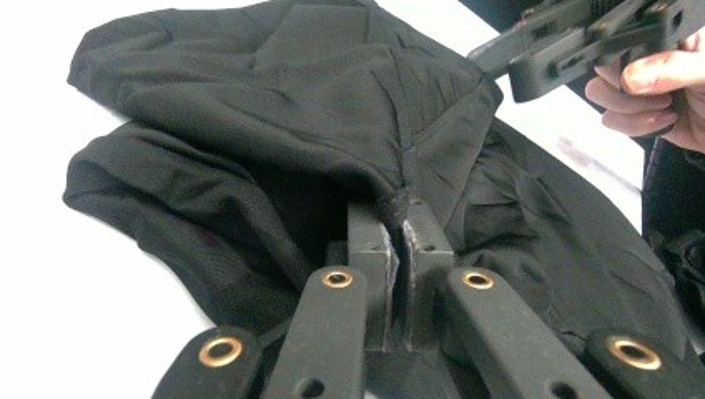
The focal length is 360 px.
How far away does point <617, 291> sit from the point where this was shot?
18.4 cm.
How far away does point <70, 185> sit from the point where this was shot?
8.6 cm.
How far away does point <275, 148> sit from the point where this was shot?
9.8 cm.
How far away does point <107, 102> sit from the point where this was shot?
10.9 cm.
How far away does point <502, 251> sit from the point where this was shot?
16.1 cm.
